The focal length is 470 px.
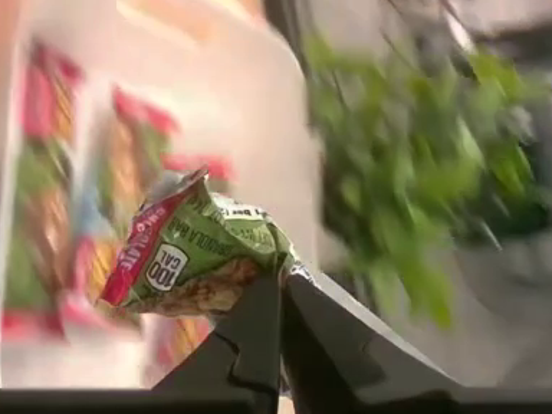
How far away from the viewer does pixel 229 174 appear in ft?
0.91

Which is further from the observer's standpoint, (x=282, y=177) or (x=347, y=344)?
(x=282, y=177)

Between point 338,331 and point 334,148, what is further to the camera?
point 334,148

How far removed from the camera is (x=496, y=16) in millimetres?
2882

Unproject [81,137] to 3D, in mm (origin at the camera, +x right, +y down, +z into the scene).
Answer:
(-92, -33, 213)

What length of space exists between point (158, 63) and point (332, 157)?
0.10 m

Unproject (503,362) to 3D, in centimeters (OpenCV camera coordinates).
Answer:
(128.2, 88.5, 275.4)

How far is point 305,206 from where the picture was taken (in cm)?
24.5

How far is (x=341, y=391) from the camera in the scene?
0.205 feet

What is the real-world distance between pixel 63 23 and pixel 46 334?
0.445ft

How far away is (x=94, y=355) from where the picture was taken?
205 millimetres

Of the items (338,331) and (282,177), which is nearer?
(338,331)

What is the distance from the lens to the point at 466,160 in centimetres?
21.4

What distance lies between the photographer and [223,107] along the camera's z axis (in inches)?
10.75

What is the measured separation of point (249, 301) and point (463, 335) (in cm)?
263.1

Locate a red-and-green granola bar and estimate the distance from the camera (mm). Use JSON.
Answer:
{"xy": [191, 256], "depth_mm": 105}

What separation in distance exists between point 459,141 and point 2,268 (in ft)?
0.66

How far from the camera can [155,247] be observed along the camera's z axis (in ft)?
0.35
